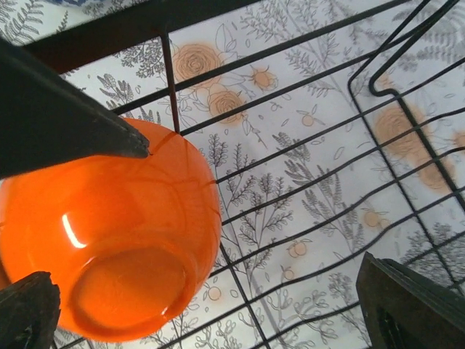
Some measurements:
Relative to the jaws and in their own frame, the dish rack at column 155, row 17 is 0.6 in left, 2.9 in up and 1.0 in forward.
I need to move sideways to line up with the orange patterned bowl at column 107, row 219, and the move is 1.5 in left.
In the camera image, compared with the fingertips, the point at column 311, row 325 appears lower.
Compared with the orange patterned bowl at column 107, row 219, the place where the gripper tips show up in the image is lower.
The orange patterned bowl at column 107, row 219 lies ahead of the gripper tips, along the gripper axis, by 1.0 in.
